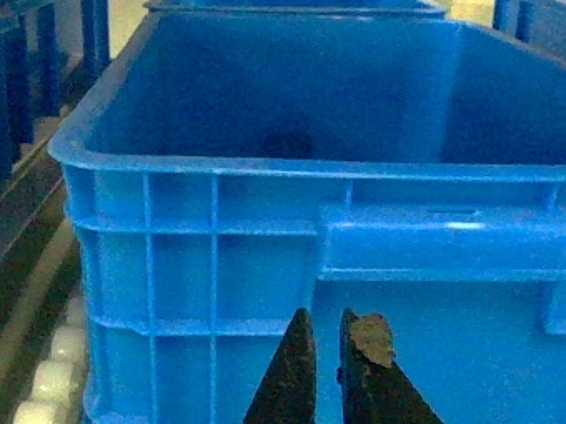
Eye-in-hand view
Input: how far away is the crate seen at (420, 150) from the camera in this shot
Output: Roughly 69.0 centimeters.
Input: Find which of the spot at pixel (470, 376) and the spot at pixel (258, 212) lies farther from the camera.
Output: The spot at pixel (470, 376).
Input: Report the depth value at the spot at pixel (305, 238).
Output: Roughly 27.0 centimeters.
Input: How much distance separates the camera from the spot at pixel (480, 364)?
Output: Roughly 31.1 centimeters.
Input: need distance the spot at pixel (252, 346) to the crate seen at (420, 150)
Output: Roughly 44.0 centimeters.
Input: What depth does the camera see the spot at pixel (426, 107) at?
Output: Roughly 67.4 centimeters.
